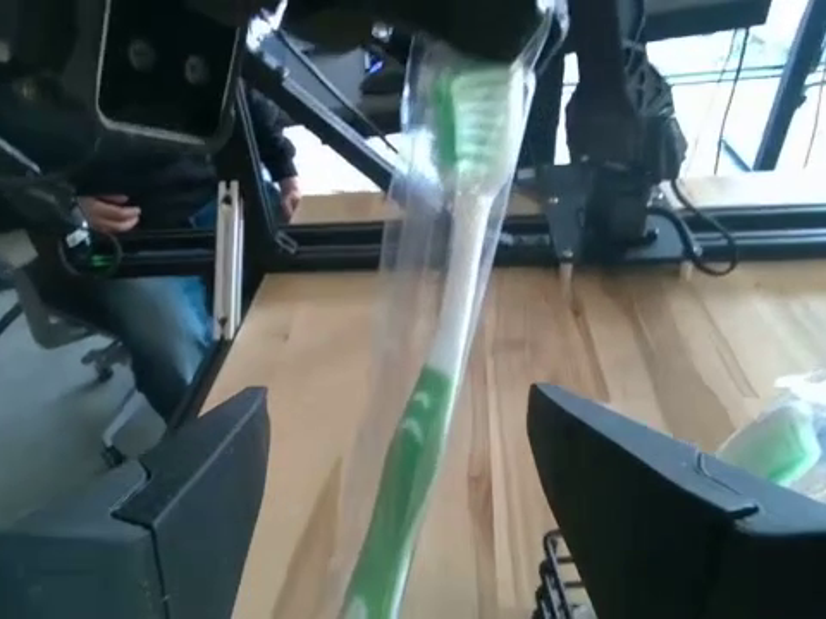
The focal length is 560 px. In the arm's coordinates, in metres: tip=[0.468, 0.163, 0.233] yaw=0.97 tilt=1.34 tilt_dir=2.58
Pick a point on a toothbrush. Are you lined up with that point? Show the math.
Toothbrush: pixel (479, 105)
Going straight down, the gripper lands at: (409, 403)
Error right in the picture ≈ 0.019 m
Error up in the picture ≈ 0.017 m
Picture right, in the arm's axes = (cos(yaw), sin(yaw)) = (cos(0.97), sin(0.97)) = (0.565, 0.825)
Picture up, in the arm's axes = (-sin(yaw), cos(yaw)) = (-0.825, 0.565)
Move = error right * picture right + error up * picture up = 0.019 * (0.565, 0.825) + 0.017 * (-0.825, 0.565) = (-0.003, 0.025) m
Target = tip + move = (0.468, 0.163) + (-0.003, 0.025) = (0.465, 0.188) m
Length of the move = sqrt((-0.003)^2 + 0.025^2) = 0.025 m
Lined up (within 0.02 m)? 0.025 >= 0.02, so no
